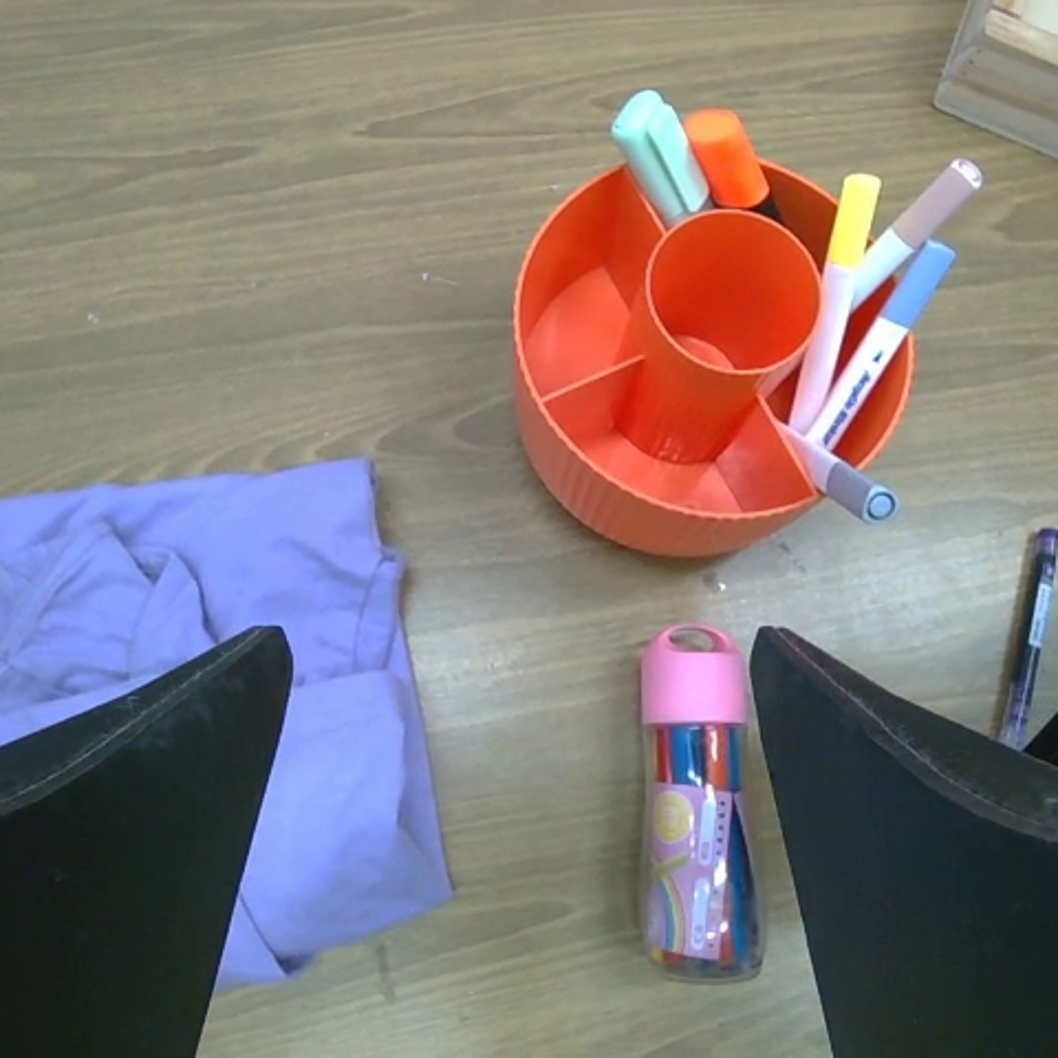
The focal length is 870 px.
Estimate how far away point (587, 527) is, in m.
0.39
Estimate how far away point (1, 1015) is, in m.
0.07
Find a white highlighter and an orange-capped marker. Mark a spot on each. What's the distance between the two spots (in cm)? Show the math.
White highlighter: pixel (860, 188), depth ≈ 29.4 cm
Orange-capped marker: pixel (717, 137), depth ≈ 30.7 cm
Difference across the image ≈ 5.2 cm
Depth difference = 30.7 - 29.4 = 1.3 cm
Distance = √(difference across the image² + depth difference²) = √(5.2² + 1.3²) = 5.4 cm
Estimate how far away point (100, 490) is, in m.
0.37
